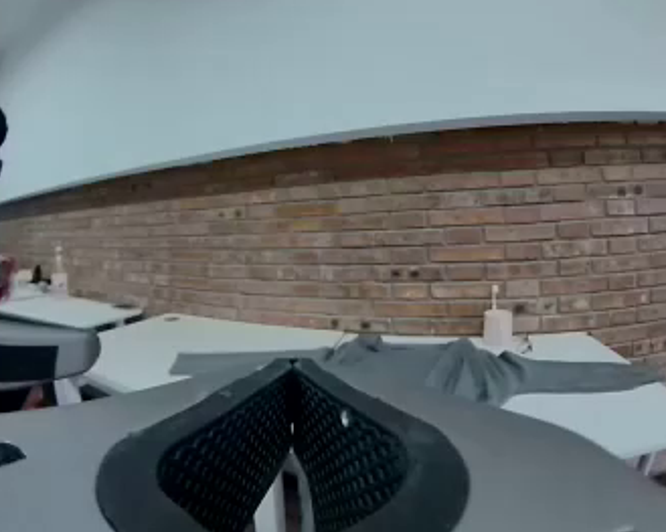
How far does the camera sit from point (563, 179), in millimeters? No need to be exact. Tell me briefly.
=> Roughly 858 mm from the viewpoint.
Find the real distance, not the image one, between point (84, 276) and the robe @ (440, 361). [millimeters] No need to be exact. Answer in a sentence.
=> It comes to 1906 mm.
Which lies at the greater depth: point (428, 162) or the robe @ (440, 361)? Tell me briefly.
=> Probably point (428, 162).
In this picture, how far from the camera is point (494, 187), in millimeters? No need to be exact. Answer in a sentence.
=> It's roughly 921 mm from the lens.
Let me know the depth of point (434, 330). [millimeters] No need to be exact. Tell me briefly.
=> About 1018 mm from the camera.
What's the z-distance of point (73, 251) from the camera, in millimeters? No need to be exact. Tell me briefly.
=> Approximately 1523 mm.
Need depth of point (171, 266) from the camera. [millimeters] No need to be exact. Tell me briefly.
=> Somewhere near 1291 mm.
